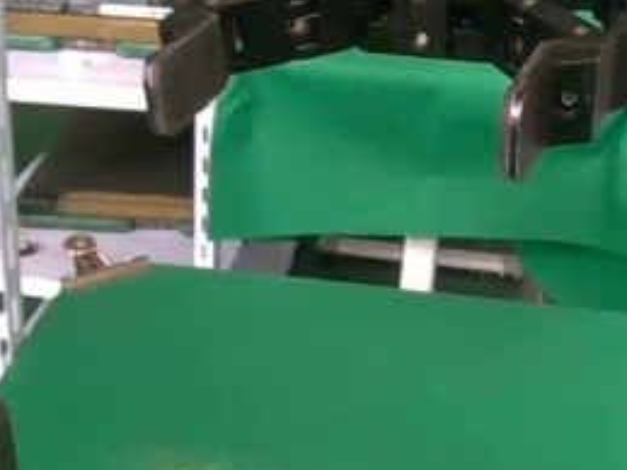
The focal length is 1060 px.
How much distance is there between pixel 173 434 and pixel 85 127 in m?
1.332

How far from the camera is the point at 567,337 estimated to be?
0.750 metres

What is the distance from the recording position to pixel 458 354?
28.39 inches

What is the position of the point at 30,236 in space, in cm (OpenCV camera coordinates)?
(-42.7, 0.4, 158.1)

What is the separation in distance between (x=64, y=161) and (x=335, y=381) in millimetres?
1172

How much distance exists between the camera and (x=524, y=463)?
24.28 inches

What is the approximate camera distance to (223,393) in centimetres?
65.6

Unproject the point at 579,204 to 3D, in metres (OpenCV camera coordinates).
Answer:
(0.324, -0.034, 1.314)

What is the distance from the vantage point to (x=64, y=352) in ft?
2.240

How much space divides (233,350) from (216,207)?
0.690 metres

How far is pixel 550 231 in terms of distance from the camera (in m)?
1.349

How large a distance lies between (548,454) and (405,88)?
2.460ft

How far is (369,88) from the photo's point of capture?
51.68 inches

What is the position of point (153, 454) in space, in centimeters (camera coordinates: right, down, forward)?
(-9.3, 12.7, 59.8)

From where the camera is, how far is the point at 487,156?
4.419 feet

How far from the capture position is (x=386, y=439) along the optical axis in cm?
62.9
